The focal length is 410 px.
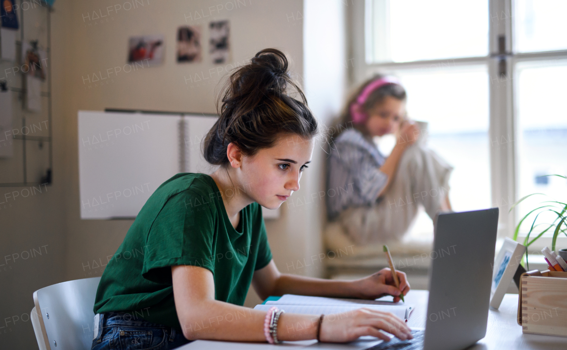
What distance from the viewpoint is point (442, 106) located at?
202 cm

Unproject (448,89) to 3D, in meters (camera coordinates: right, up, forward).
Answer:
(0.81, 0.42, 2.01)

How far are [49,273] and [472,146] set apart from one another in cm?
208

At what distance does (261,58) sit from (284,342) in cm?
72

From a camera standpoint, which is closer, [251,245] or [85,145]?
[251,245]

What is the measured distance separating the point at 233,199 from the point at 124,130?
2.87 ft

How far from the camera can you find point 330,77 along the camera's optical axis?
6.57 feet

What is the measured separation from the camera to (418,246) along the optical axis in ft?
6.19

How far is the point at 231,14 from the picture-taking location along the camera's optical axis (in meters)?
1.88

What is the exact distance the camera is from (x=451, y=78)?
2014mm

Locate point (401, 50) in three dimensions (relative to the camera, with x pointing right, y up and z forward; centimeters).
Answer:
(60, 64, 210)

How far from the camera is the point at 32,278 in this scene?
1.75 metres

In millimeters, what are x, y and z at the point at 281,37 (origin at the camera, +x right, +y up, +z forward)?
(-9, 615, 1831)

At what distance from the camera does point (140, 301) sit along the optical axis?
922 mm

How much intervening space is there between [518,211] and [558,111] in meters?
0.50

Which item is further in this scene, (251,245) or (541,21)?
(541,21)

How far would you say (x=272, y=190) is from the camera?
101 centimetres

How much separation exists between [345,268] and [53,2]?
1851 millimetres

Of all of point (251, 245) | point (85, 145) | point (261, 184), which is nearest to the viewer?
point (261, 184)

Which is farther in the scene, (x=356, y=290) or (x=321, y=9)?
(x=321, y=9)

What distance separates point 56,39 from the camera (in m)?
1.92

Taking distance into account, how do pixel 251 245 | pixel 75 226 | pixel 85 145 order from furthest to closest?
pixel 75 226
pixel 85 145
pixel 251 245

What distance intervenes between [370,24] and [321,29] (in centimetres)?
36
